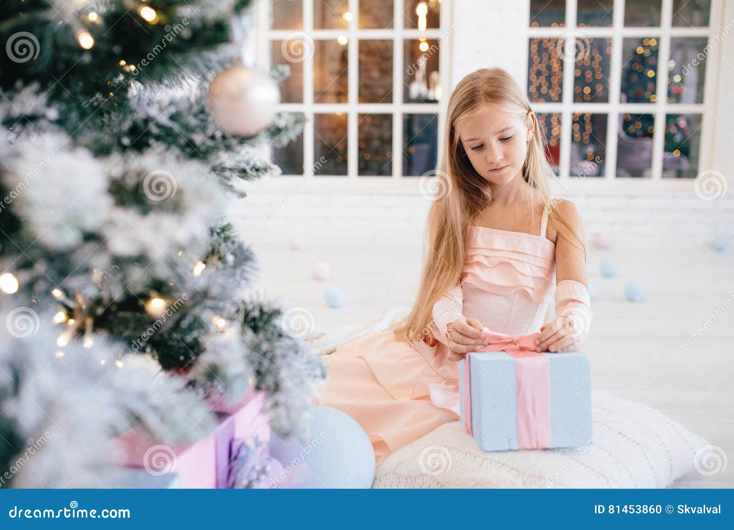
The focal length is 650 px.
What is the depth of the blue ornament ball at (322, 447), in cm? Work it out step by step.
Opposite edges: (269, 447), (373, 447)
Actual size ≈ 17.0 cm
Apparent size = 373 - 269 = 104 px
Depth = focal length * actual size / apparent size = 650 * 17.0 / 104 = 106.2 cm
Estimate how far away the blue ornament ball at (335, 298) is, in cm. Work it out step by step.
Opposite edges: (334, 286), (334, 308)
Actual size ≈ 9.1 cm
Apparent size = 308 - 286 = 22 px
Depth = focal length * actual size / apparent size = 650 * 9.1 / 22 = 268.9 cm
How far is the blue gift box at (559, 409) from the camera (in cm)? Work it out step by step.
Opposite edges: (461, 401), (591, 401)
Actual size ≈ 22.1 cm
Apparent size = 591 - 461 = 130 px
Depth = focal length * actual size / apparent size = 650 * 22.1 / 130 = 110.5 cm
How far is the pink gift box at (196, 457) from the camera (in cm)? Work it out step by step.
Opposite edges: (125, 465), (269, 419)
Actual size ≈ 21.6 cm
Apparent size = sqrt((269 - 125)^2 + (465 - 419)^2) = 151 px
Depth = focal length * actual size / apparent size = 650 * 21.6 / 151 = 93.0 cm
